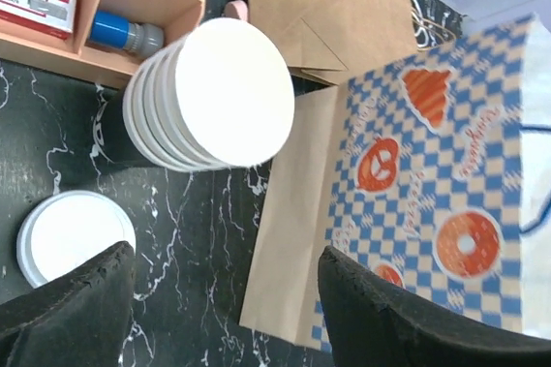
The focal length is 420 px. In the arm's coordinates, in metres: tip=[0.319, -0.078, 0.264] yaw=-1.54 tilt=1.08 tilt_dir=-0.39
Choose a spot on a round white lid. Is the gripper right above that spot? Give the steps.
Round white lid: pixel (231, 76)
Going straight down, the gripper lands at: (54, 233)
Offset right in the picture ≈ 0.055 m
Offset up in the picture ≈ 0.092 m
Picture right, in the arm's axes = (cos(yaw), sin(yaw)) = (cos(-1.54), sin(-1.54)) = (0.031, -1.000)
Picture up, in the arm's axes = (-sin(yaw), cos(yaw)) = (1.000, 0.031)
Move = offset right · picture right + offset up · picture up = 0.055 · (0.031, -1.000) + 0.092 · (1.000, 0.031) = (0.094, -0.052) m
Target = tip + move = (0.319, -0.078) + (0.094, -0.052) = (0.413, -0.130) m
Length of the move = √(0.094² + (-0.052)²) = 0.107 m
Lined up (within 0.02 m)? 0.107 ≥ 0.02, so no
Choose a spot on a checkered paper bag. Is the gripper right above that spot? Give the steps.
Checkered paper bag: pixel (414, 176)
Going straight down, the gripper lands at: (54, 233)
Offset right in the picture ≈ 0.235 m
Offset up in the picture ≈ 0.047 m
Picture right, in the arm's axes = (cos(yaw), sin(yaw)) = (cos(-1.54), sin(-1.54)) = (0.031, -1.000)
Picture up, in the arm's axes = (-sin(yaw), cos(yaw)) = (1.000, 0.031)
Move = offset right · picture right + offset up · picture up = 0.235 · (0.031, -1.000) + 0.047 · (1.000, 0.031) = (0.054, -0.234) m
Target = tip + move = (0.319, -0.078) + (0.054, -0.234) = (0.373, -0.312) m
Length of the move = √(0.054² + (-0.234)²) = 0.240 m
Lined up (within 0.02 m)? 0.240 ≥ 0.02, so no
